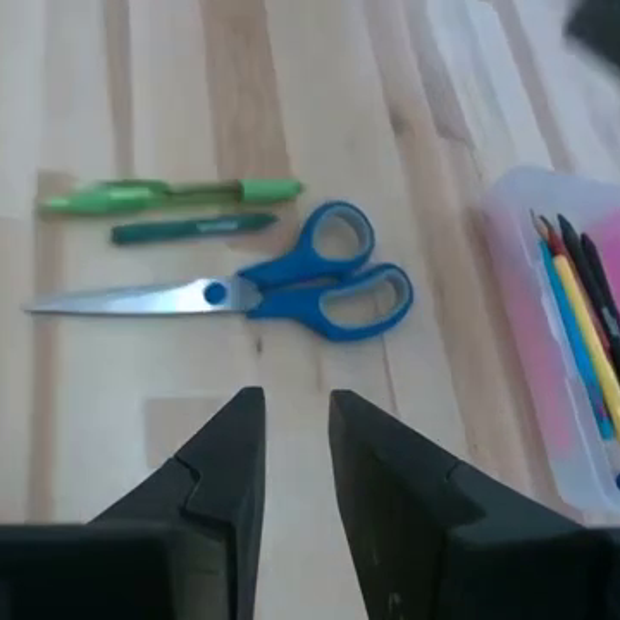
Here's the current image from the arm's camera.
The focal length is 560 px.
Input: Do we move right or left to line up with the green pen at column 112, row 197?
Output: Left!
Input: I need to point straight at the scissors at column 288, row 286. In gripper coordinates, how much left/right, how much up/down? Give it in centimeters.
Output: It's 1.0 centimeters to the right and 3.0 centimeters down in the gripper's frame.
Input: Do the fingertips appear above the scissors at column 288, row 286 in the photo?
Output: No.
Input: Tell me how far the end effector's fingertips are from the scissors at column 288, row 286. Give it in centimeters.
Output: I estimate 17.2 centimeters.
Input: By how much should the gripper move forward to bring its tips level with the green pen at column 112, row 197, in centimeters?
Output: The green pen at column 112, row 197 is 15.5 centimeters ahead.
